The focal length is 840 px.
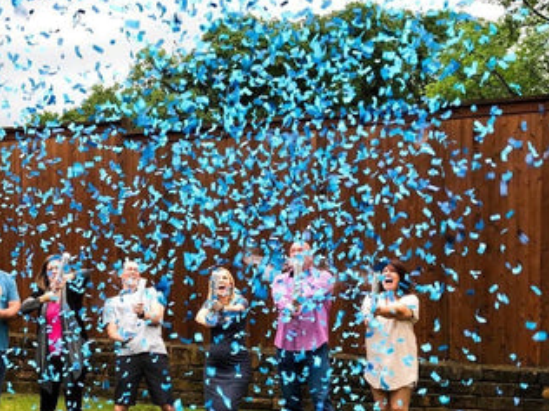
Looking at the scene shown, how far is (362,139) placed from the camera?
6801mm

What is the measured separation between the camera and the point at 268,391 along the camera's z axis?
7041mm

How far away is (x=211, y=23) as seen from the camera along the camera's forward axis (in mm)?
3643

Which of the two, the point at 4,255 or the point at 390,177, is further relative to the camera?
the point at 4,255

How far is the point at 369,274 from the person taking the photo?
579cm

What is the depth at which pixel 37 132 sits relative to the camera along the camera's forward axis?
750 cm

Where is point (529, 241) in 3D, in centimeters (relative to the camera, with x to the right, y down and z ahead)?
(191, 28, 651)

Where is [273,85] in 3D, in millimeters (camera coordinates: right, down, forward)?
(-8, -600, 4299)

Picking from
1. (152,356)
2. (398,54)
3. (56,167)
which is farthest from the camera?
(56,167)

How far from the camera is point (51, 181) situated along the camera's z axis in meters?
7.88

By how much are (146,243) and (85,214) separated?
68 cm

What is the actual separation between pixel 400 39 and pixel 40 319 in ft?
9.94

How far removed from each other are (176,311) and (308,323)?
224 centimetres

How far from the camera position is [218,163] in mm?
5306

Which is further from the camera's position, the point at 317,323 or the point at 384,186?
the point at 384,186

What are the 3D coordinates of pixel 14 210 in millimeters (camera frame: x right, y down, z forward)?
(-2497, 47, 7985)

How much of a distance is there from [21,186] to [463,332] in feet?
14.1

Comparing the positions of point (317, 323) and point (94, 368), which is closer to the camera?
point (317, 323)

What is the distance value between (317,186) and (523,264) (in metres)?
1.71

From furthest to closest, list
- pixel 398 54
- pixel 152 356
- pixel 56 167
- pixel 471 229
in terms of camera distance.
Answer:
pixel 56 167 > pixel 471 229 > pixel 152 356 > pixel 398 54

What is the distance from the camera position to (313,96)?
15.2 ft

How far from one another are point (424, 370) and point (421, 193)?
1.38m

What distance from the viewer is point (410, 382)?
5281 millimetres
